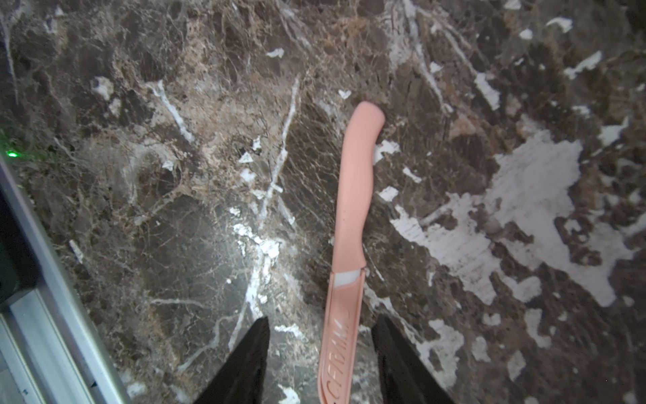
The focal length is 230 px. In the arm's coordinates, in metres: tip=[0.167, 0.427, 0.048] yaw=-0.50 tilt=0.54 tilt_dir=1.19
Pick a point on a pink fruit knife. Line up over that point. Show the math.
Pink fruit knife: at (344, 291)
Going straight down, the gripper lands at: (325, 304)
Offset right in the image ≈ 0.010 m
Offset up in the image ≈ 0.008 m
Image right, in the arm's axes = (cos(yaw), sin(yaw)) = (cos(-0.50), sin(-0.50)) = (0.878, -0.479)
Image up, in the arm's axes = (-sin(yaw), cos(yaw)) = (0.479, 0.878)
Move = offset right * image right + offset up * image up = 0.010 * (0.878, -0.479) + 0.008 * (0.479, 0.878) = (0.013, 0.002) m
Target = tip + move = (0.167, 0.427) + (0.013, 0.002) = (0.180, 0.429) m
Distance to move = sqrt(0.013^2 + 0.002^2) = 0.013 m
Lined up before the move (within 0.02 m)? 0.013 < 0.02, so yes
